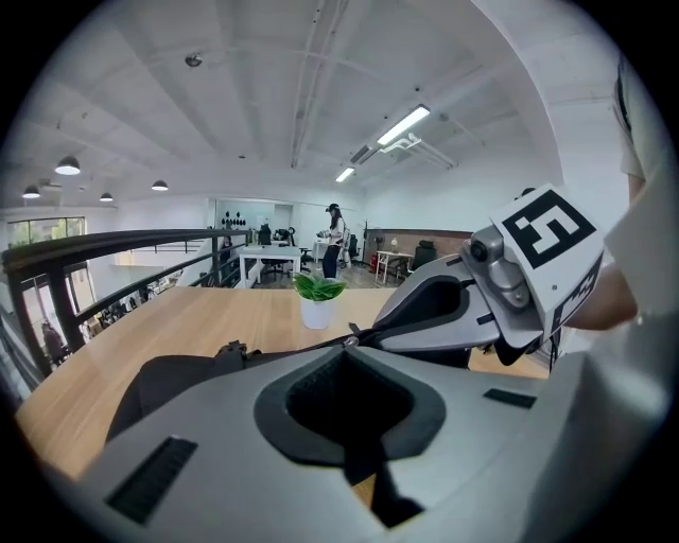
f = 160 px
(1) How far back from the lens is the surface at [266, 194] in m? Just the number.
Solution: 5.09
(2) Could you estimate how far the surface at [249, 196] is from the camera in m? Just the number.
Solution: 4.91
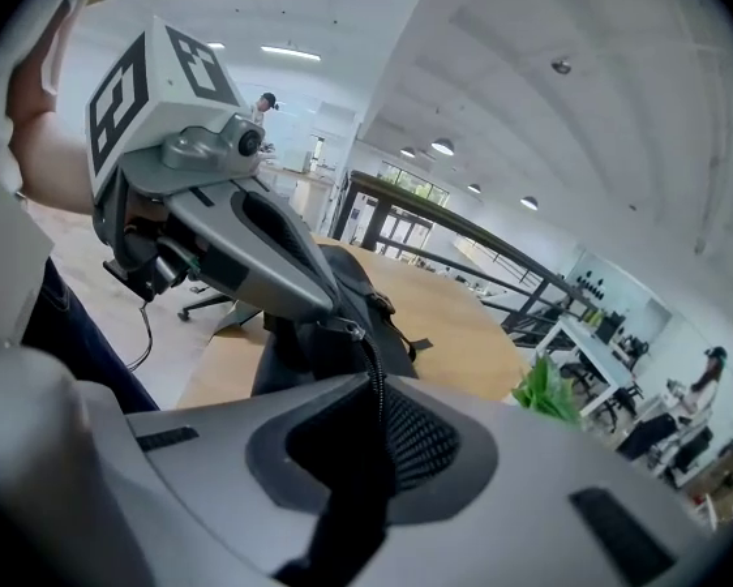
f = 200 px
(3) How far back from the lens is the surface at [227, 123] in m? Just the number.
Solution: 0.08
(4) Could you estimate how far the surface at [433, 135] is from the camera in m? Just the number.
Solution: 4.15
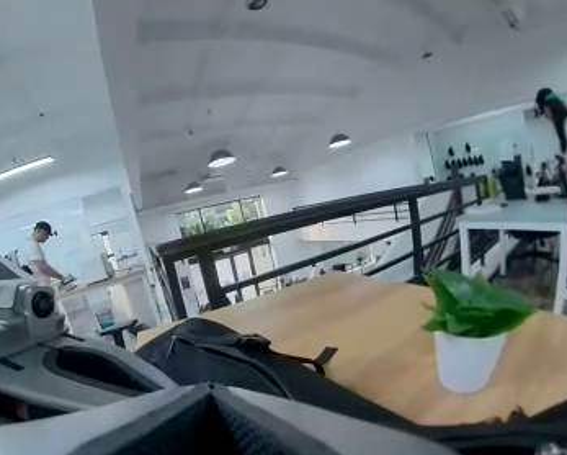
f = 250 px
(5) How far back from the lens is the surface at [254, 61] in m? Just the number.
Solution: 3.85
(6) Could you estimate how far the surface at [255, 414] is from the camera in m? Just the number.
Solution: 0.07
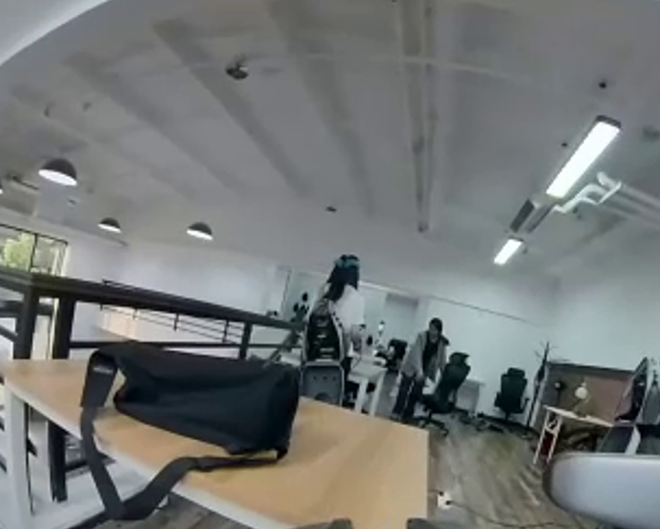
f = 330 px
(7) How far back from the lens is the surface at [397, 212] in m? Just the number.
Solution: 6.29
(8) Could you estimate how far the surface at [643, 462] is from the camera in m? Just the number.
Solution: 0.06
